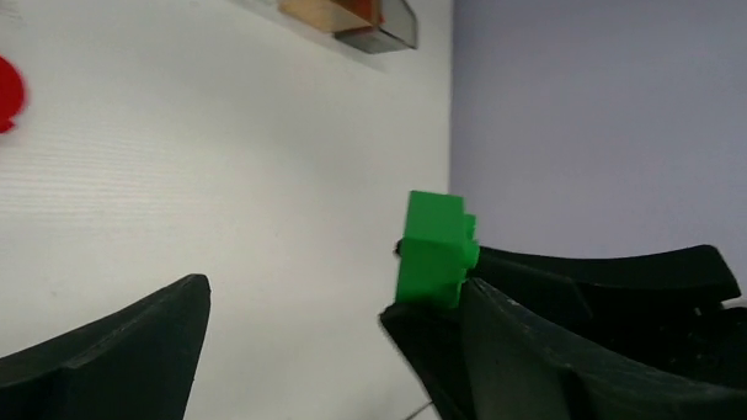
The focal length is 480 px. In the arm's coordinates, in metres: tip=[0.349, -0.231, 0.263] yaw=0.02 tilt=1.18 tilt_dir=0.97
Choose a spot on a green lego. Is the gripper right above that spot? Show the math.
Green lego: pixel (438, 249)
Spot straight below the gripper: (15, 251)
Gap right in the picture ≈ 0.014 m
Gap up in the picture ≈ 0.013 m
Picture right, in the arm's axes = (cos(yaw), sin(yaw)) = (cos(0.02), sin(0.02)) = (1.000, 0.020)
Picture up, in the arm's axes = (-sin(yaw), cos(yaw)) = (-0.020, 1.000)
Move = gap right * picture right + gap up * picture up = 0.014 * (1.000, 0.020) + 0.013 * (-0.020, 1.000) = (0.014, 0.013) m
New position = tip + move = (0.349, -0.231) + (0.014, 0.013) = (0.363, -0.218) m
Length of the move = sqrt(0.014^2 + 0.013^2) = 0.019 m
Lined up (within 0.02 m)? 0.019 < 0.02, so yes
